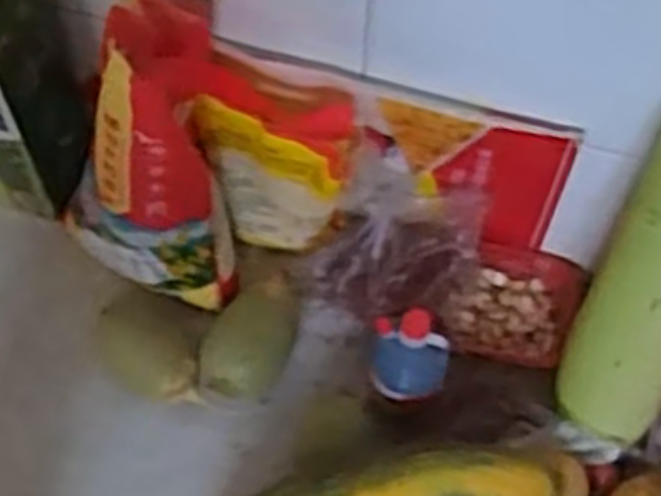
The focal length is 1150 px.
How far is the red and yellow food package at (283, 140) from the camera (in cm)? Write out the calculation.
Edge pixels: (296, 84), (244, 245)
Physical size ~ 18.9 cm
Size in the image = sqrt((296 - 244)**2 + (245 - 84)**2) = 169 px
Depth = focal length * physical size / size in the image = 1150 * 18.9 / 169 = 128.6 cm
